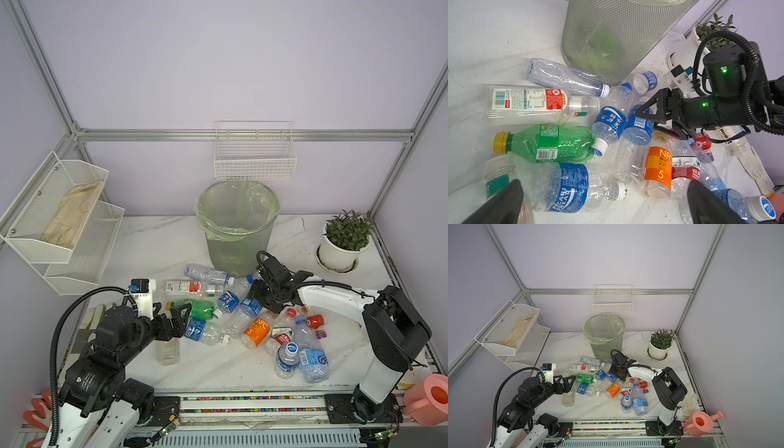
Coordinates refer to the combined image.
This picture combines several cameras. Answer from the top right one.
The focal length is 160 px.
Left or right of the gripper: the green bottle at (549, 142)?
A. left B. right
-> A.
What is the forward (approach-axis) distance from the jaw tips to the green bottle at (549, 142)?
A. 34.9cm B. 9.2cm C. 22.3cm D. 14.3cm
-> D.
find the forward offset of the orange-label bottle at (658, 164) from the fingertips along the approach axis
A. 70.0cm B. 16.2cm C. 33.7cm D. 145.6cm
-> B.
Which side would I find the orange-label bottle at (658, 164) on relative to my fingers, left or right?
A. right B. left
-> A.
